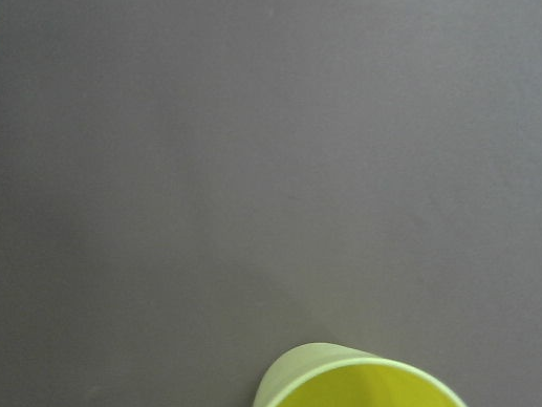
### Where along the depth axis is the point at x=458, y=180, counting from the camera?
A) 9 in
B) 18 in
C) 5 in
A

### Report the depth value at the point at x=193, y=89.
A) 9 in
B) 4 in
A

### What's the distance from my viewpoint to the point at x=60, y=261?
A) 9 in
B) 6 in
A

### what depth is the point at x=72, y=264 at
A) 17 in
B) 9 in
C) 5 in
B

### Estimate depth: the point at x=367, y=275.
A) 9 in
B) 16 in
A

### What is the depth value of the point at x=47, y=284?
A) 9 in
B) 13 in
A

